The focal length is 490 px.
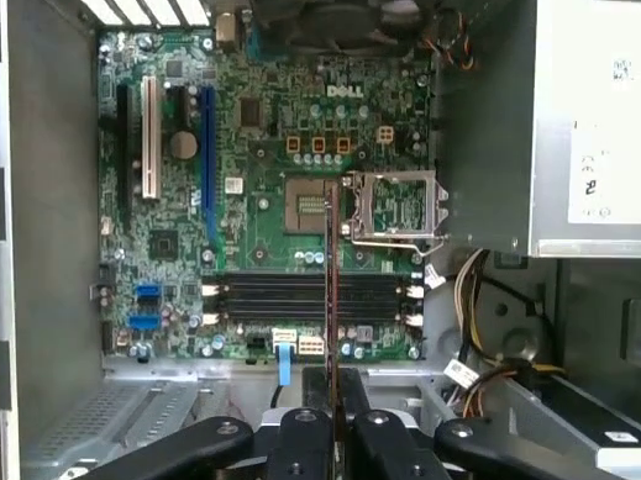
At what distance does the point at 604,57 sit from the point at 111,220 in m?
0.319

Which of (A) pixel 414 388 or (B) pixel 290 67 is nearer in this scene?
(B) pixel 290 67

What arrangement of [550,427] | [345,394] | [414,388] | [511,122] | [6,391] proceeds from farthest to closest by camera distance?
[414,388] → [550,427] → [511,122] → [6,391] → [345,394]

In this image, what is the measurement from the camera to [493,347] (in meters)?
0.388

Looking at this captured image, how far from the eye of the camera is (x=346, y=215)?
0.365 metres

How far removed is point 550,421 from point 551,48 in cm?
19.7

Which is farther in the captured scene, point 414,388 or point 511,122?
point 414,388

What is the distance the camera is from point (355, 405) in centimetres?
13.1

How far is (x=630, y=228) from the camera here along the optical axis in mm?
232

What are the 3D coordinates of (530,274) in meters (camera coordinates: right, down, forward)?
(0.164, 0.027, 0.387)

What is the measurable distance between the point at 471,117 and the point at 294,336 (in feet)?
0.634

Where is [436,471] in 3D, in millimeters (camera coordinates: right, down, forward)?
(21, 42, 87)

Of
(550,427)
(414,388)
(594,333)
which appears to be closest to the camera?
(550,427)

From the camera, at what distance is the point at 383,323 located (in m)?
0.371

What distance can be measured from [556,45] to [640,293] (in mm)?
148

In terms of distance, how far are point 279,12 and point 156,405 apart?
10.10 inches

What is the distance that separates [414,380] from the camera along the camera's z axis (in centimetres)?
37.9

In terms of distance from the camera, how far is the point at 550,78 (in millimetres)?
227

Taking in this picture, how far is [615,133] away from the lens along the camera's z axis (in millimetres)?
230

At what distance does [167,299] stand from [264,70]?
0.184 metres

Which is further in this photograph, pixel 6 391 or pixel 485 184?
pixel 485 184

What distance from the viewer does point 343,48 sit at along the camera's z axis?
305mm

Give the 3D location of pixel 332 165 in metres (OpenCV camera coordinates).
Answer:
(0.009, -0.055, 0.364)
